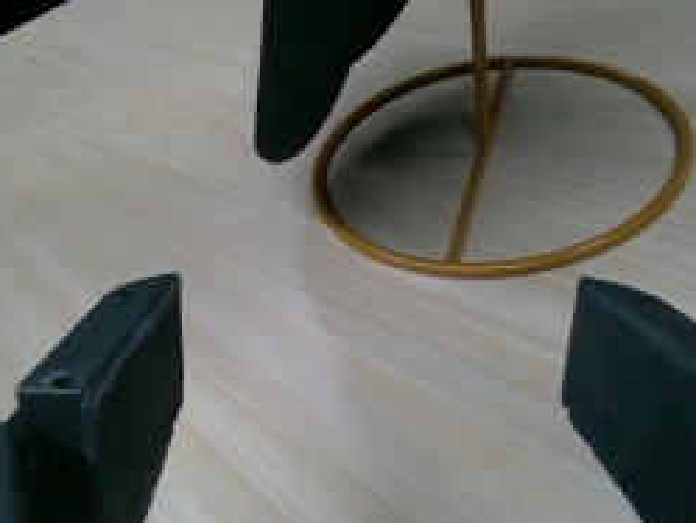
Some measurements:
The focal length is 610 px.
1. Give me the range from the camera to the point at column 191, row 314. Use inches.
9.6 in.
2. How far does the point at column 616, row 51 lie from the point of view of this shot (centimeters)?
31.8 cm.
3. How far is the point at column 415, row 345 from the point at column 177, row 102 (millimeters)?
264 mm.
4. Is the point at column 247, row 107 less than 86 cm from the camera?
Yes.
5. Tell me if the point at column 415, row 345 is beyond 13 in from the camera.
No.
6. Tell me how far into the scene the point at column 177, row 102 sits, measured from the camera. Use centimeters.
39.4 cm.
